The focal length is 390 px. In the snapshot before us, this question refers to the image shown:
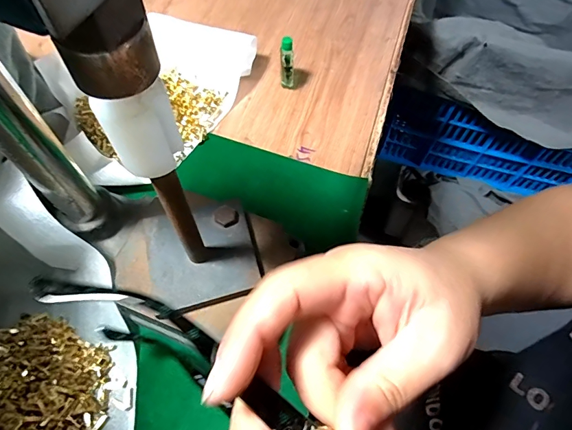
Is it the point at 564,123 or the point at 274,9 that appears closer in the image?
the point at 274,9

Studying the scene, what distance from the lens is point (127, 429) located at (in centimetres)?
27.1

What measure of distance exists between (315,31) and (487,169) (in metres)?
0.651

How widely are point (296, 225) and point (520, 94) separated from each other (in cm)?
62.1

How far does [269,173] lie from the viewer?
38.4 centimetres

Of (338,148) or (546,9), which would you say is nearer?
(338,148)

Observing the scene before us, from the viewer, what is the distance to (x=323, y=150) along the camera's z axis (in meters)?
0.398

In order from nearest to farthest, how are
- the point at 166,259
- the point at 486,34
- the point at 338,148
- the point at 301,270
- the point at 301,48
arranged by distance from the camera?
the point at 301,270
the point at 166,259
the point at 338,148
the point at 301,48
the point at 486,34

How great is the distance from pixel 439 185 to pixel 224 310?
2.511 ft

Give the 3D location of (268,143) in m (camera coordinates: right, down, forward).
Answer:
(-0.018, -0.073, 0.401)

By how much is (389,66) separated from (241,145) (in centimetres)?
20.7

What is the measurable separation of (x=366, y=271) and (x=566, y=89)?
75.8 cm

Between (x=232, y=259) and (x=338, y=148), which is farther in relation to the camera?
(x=338, y=148)

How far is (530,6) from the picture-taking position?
0.998 meters

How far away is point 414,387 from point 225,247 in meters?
0.185

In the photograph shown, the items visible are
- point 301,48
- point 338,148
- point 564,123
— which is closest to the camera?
point 338,148

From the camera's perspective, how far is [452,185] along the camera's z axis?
3.025 feet

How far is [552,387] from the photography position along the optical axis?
0.828 ft

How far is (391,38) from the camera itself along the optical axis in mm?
483

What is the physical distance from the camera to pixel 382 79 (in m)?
0.451

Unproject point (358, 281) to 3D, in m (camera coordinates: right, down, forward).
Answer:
(0.027, 0.025, 0.144)

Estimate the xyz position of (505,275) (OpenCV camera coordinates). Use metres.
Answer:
(0.111, 0.031, 0.196)

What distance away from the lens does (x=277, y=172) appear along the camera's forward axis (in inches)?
15.15
